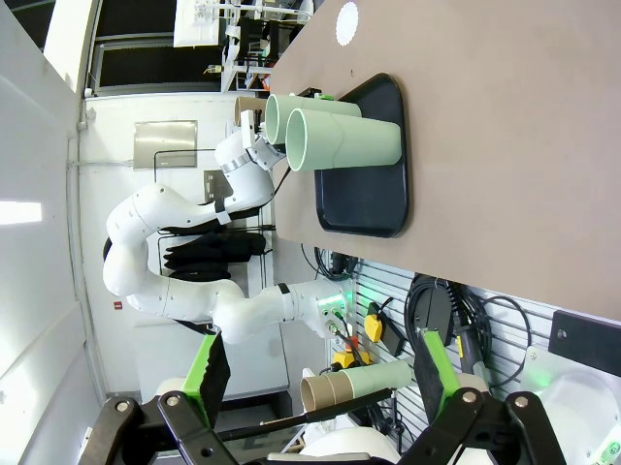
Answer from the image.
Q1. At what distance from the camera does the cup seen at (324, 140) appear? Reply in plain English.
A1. The depth of the cup seen at (324, 140) is 44.1 cm.

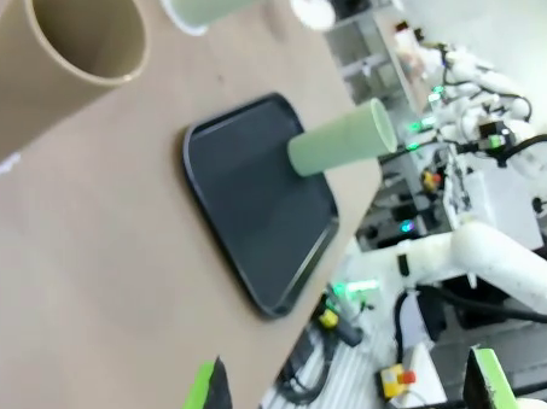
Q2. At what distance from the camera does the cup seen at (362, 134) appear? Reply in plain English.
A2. The depth of the cup seen at (362, 134) is 64.2 cm.

